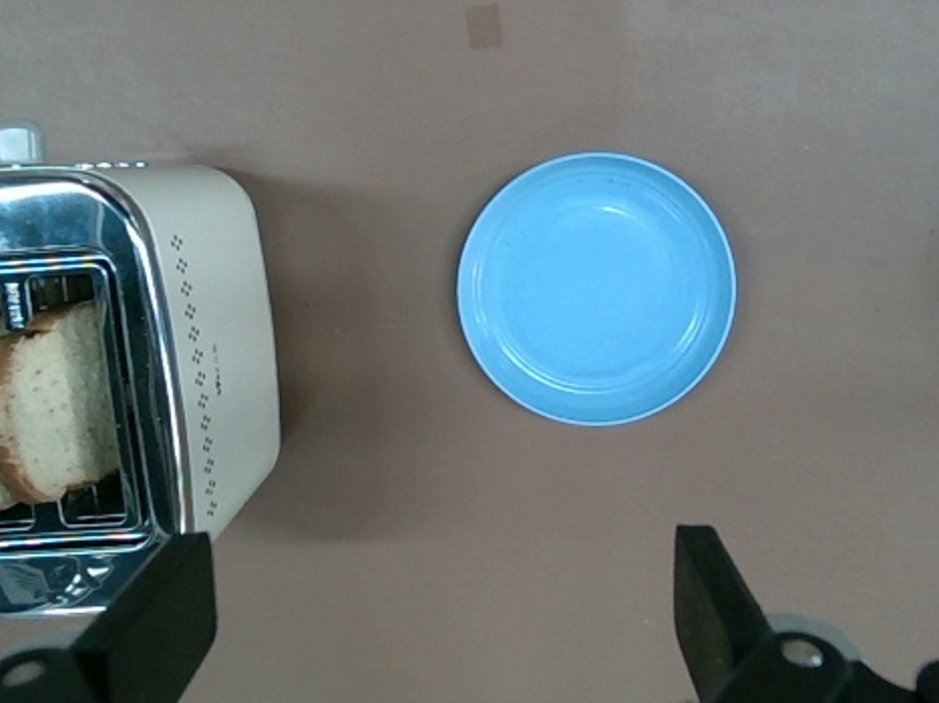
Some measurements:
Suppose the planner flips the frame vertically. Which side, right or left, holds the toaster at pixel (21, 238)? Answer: Left.
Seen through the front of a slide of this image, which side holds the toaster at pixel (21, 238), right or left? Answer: Left.
